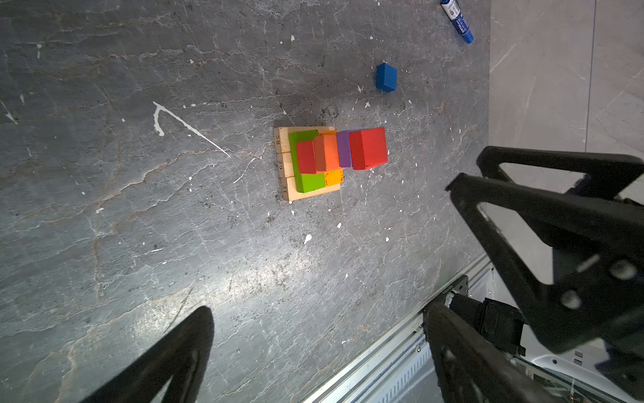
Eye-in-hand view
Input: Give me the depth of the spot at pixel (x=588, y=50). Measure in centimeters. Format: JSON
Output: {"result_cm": 51.2}
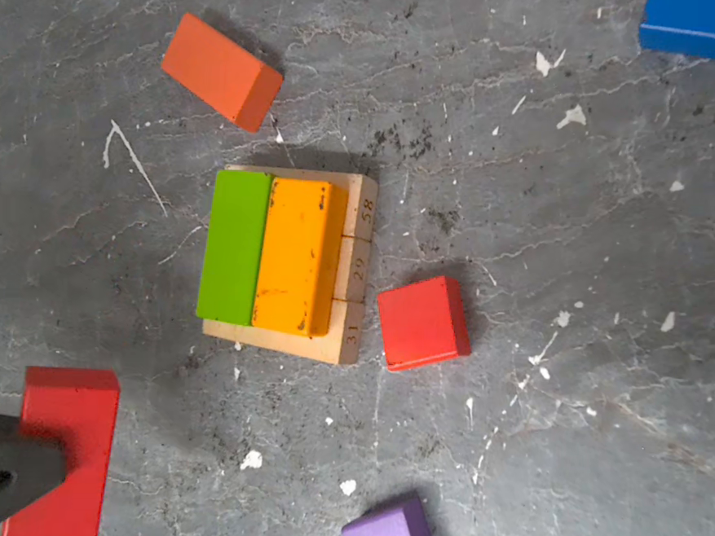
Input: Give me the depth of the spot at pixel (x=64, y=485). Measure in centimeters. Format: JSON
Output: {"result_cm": 22.5}
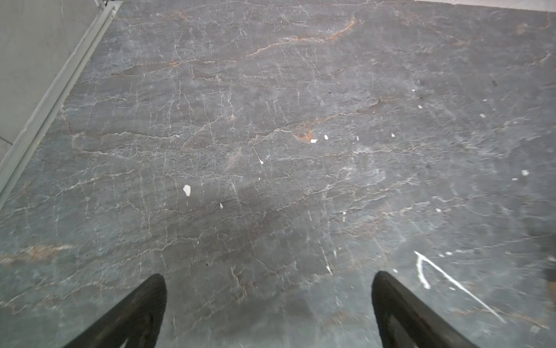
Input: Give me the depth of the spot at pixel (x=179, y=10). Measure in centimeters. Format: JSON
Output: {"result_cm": 29.5}
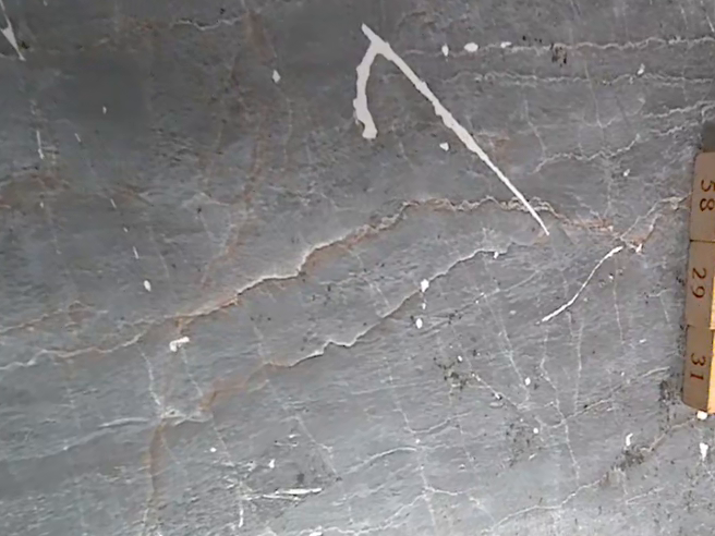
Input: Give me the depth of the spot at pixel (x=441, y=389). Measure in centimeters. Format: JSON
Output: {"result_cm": 20.6}
